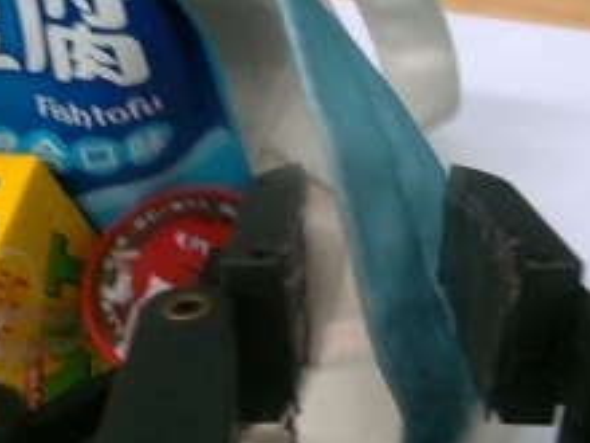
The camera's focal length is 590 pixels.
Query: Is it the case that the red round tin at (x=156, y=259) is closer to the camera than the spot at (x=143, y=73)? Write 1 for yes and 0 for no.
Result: 0
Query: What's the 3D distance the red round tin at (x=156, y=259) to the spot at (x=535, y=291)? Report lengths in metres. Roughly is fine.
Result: Estimated: 0.13 metres.
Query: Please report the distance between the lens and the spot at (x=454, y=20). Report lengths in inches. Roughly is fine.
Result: Close to 13 inches.
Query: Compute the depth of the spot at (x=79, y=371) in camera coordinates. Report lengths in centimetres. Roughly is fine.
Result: Approximately 20 centimetres.
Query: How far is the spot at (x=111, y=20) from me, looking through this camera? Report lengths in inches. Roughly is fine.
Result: The spot at (x=111, y=20) sits about 6 inches away.
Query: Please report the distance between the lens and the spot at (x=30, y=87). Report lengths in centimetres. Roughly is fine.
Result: Approximately 16 centimetres.
